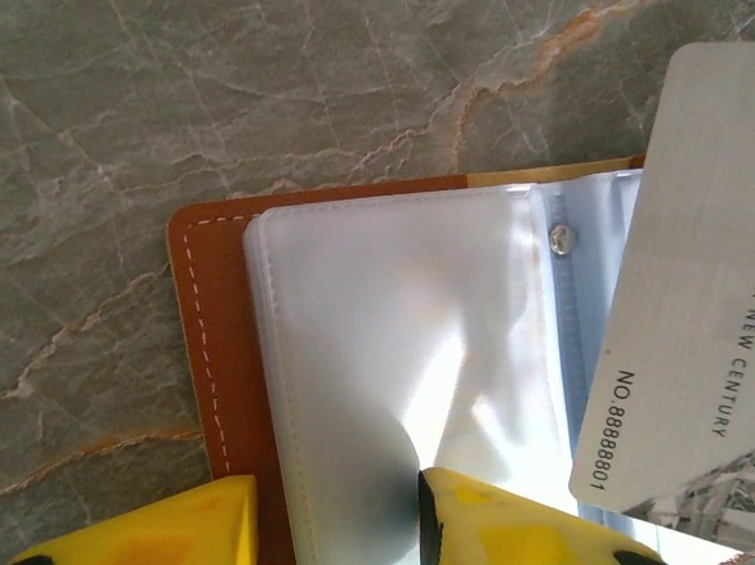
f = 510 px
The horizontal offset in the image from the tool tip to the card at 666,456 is 0.058 m to the right.
